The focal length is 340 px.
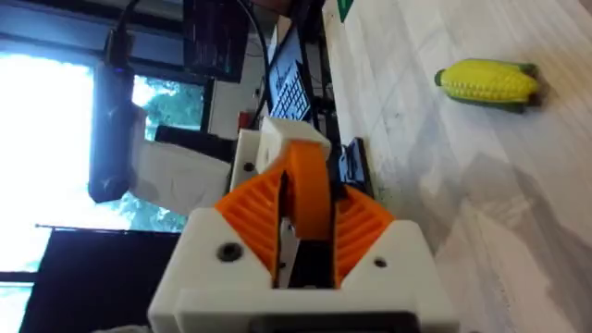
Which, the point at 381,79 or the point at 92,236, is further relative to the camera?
the point at 92,236

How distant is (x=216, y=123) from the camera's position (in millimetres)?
3104

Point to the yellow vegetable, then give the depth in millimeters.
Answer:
[489, 82], 243 millimeters

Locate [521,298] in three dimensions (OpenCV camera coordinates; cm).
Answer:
(14.9, 9.2, 22.7)

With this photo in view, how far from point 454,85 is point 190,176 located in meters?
0.23

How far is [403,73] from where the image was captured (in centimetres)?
41.1

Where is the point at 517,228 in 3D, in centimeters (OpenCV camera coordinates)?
(15.2, 4.7, 23.6)

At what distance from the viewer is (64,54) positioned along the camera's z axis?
2976 mm

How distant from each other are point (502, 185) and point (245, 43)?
195.0 cm

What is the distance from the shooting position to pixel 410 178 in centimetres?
37.1

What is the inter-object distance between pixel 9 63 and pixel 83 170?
117.0 cm

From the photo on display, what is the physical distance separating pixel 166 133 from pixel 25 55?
3522 millimetres

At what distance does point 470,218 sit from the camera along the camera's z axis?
279mm

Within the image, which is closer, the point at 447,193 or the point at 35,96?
the point at 447,193

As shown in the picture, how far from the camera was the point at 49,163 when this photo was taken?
2602 mm

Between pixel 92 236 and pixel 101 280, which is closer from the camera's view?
pixel 101 280

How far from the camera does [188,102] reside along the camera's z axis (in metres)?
3.27

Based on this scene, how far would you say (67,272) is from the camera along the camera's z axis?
1.42m
